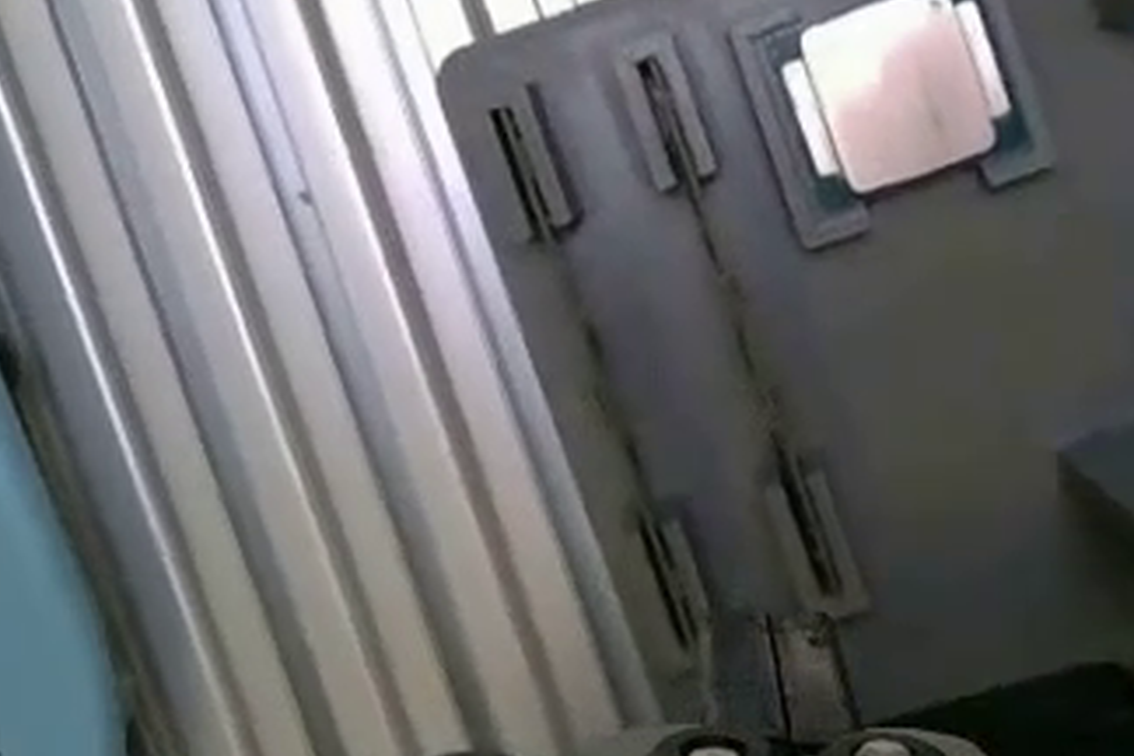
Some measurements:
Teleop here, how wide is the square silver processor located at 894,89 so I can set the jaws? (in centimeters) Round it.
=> 5 cm.
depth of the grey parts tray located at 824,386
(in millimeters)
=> 346 mm.
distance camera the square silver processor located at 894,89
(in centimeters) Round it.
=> 33 cm.
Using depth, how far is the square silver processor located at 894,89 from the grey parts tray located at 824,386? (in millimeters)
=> 76 mm.
